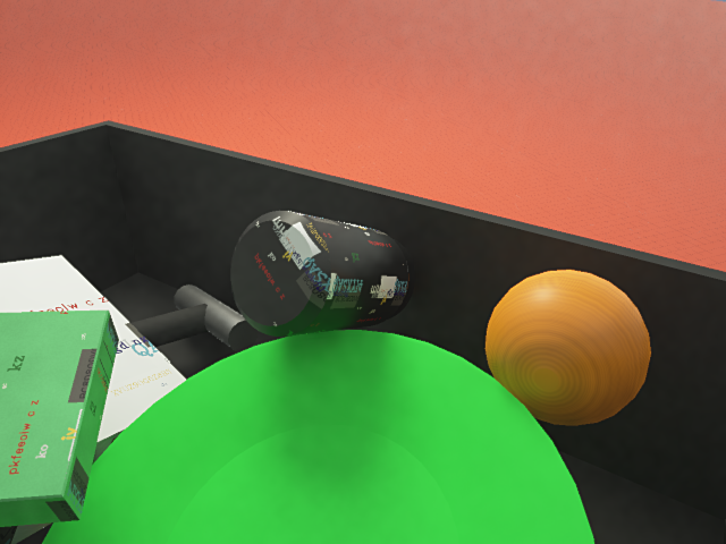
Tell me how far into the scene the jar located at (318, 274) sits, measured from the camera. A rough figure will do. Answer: The depth is 28 cm.
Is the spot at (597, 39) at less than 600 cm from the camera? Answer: yes
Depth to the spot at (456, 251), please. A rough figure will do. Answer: The spot at (456, 251) sits about 38 cm away.
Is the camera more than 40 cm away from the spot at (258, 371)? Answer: no
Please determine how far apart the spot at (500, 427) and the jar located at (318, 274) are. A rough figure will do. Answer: Best guess: 12 cm.
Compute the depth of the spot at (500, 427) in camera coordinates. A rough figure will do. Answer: I'd say 27 cm.
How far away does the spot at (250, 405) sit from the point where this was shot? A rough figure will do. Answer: Its depth is about 33 cm.
